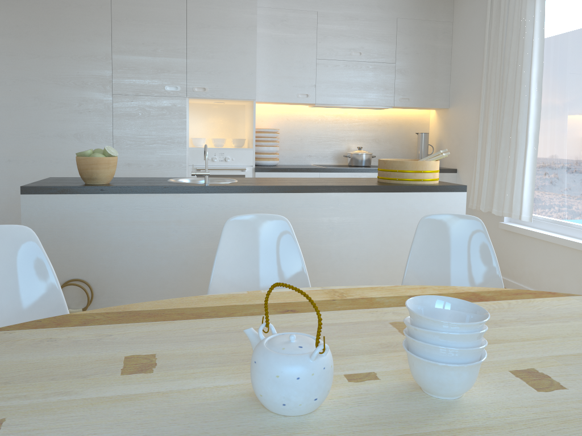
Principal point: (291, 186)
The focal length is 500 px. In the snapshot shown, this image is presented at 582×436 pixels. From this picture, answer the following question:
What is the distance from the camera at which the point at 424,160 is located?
9.80 feet

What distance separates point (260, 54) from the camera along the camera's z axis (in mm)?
4605

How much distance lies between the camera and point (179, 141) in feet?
14.2

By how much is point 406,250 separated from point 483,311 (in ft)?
6.55

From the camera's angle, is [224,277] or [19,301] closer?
[19,301]

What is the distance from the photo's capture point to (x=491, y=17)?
14.2 feet

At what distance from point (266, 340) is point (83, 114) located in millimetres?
3728

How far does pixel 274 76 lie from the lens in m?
4.65

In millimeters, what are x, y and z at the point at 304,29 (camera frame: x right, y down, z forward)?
(129, -1456, 4675)

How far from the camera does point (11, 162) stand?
4036 millimetres

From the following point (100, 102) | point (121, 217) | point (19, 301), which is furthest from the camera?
point (100, 102)

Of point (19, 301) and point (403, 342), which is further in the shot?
point (19, 301)

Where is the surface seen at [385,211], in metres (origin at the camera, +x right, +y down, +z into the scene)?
(0.53, 0.14, 2.86)

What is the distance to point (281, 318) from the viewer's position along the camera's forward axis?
1.32m

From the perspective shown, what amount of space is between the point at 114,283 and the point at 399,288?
61.9 inches

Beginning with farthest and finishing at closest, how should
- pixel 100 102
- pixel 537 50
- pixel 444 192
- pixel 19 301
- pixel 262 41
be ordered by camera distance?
pixel 262 41
pixel 100 102
pixel 537 50
pixel 444 192
pixel 19 301

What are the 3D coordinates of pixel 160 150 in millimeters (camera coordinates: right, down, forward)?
(-1112, -304, 4289)

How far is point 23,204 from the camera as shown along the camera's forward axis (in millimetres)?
2429

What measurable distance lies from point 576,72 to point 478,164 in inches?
44.5

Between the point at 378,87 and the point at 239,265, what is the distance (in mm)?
3378

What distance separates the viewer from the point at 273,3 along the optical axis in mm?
4591

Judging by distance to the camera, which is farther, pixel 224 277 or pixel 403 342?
pixel 224 277

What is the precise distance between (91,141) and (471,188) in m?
3.40
